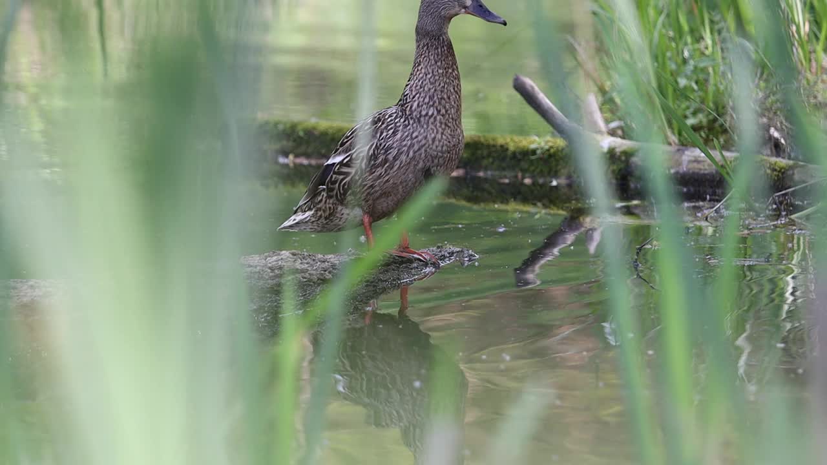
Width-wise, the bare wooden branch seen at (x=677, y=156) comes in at 6 cm.
